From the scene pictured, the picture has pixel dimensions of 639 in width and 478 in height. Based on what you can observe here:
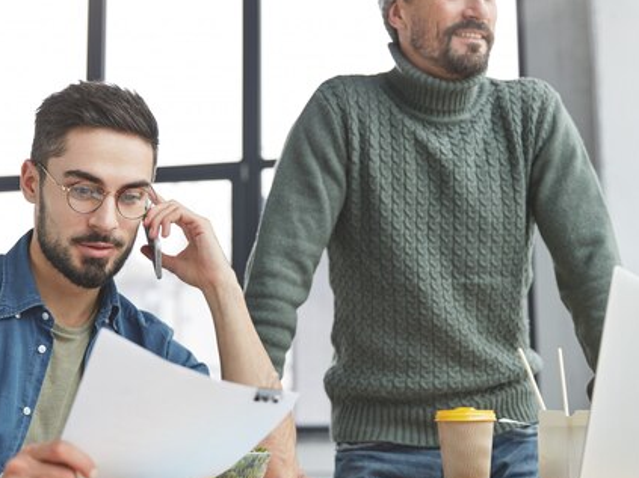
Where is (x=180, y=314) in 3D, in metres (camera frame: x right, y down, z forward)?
(-0.51, 0.28, 3.83)

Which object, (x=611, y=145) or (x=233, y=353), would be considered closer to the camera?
(x=233, y=353)

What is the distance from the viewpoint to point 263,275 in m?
1.67

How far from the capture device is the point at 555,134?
174cm

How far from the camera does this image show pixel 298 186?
1.72 metres

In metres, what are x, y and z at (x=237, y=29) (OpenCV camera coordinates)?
(-0.31, -0.80, 3.96)

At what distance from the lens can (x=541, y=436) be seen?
4.48 ft

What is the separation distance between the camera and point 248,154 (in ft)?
12.6

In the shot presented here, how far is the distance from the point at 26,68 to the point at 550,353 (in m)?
2.32

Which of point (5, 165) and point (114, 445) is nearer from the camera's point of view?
point (114, 445)

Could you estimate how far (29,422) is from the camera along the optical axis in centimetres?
139

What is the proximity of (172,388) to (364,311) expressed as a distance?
86cm

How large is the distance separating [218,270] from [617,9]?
2.40 m

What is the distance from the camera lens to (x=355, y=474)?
161cm

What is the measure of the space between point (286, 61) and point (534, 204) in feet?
7.55

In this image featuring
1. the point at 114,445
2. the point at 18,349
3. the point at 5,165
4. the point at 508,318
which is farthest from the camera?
the point at 5,165

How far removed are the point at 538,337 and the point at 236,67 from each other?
1.50 meters

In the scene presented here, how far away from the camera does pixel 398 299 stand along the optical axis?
5.52 ft

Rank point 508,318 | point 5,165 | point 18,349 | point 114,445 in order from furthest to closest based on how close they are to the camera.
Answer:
point 5,165, point 508,318, point 18,349, point 114,445

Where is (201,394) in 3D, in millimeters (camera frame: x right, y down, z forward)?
(-102, 135, 897)

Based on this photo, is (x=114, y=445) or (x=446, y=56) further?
(x=446, y=56)

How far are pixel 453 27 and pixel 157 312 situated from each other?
7.81 ft

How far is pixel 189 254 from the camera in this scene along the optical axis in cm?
163
